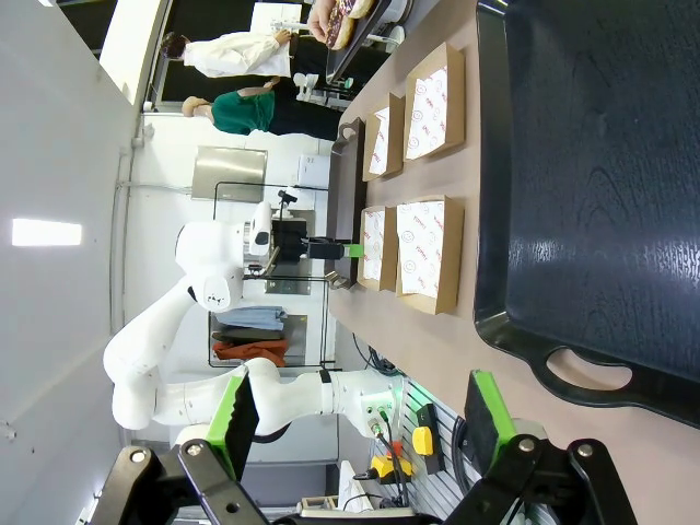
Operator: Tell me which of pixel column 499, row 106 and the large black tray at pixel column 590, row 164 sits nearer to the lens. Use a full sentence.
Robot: Of pixel column 499, row 106 and the large black tray at pixel column 590, row 164, the camera is closer to the large black tray at pixel column 590, row 164.
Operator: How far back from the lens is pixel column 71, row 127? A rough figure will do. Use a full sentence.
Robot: The estimated depth of pixel column 71, row 127 from the camera is 228 centimetres.
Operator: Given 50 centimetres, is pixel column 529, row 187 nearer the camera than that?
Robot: yes
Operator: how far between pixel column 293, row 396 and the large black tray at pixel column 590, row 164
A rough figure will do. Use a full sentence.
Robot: A straight line from pixel column 293, row 396 to the large black tray at pixel column 590, row 164 would be 84 centimetres long.
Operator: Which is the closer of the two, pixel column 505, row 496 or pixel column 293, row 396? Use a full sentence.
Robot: When pixel column 505, row 496 and pixel column 293, row 396 are compared by distance to the camera, the closer is pixel column 505, row 496.
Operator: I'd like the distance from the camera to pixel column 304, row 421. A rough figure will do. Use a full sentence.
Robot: From the lens, pixel column 304, row 421 is about 432 centimetres away.
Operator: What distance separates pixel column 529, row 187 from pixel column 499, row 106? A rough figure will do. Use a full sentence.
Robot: A straight line from pixel column 529, row 187 to pixel column 499, row 106 would be 10 centimetres long.
